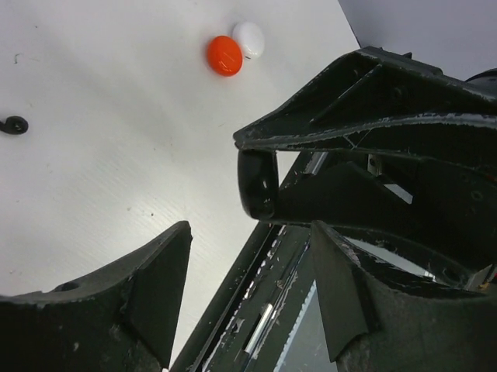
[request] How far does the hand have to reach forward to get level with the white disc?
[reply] The white disc lies ahead of the gripper tips, along the gripper axis, by 323 millimetres.
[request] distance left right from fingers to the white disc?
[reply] Lining my fingers up with the white disc takes a sideways move of 3 millimetres left.
